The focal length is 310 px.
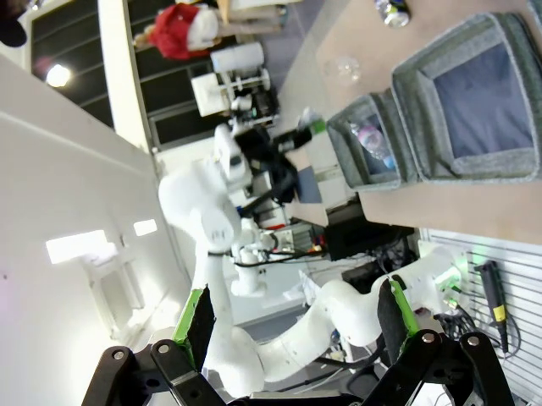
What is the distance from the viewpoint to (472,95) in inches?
16.09

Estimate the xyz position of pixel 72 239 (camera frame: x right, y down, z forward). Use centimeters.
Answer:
(-154.9, 22.3, 210.4)

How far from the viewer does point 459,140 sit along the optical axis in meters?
0.477

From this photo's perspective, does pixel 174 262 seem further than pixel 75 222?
Yes

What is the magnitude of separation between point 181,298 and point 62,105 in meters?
3.561

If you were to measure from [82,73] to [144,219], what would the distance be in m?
3.735

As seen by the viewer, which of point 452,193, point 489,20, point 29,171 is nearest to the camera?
point 489,20

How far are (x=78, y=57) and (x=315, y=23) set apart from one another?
17.427 ft

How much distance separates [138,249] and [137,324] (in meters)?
1.079

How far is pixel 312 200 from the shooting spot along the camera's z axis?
2023 mm

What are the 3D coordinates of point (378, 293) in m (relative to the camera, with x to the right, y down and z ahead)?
(0.292, 0.219, 0.780)

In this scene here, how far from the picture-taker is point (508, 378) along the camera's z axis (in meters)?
0.571

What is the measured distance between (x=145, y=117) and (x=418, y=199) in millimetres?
5951

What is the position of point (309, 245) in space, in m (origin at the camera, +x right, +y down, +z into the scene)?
(0.281, 0.239, 2.150)

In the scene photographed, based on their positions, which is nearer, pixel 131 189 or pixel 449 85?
pixel 449 85

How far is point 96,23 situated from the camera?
511.0cm

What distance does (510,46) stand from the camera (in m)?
0.241

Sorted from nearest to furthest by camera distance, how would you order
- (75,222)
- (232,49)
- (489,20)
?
(489,20)
(75,222)
(232,49)

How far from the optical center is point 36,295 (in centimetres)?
145.5

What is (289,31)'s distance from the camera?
3.367 metres

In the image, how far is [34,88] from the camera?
1811mm

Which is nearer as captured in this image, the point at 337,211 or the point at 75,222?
the point at 337,211

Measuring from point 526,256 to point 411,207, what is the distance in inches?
12.53
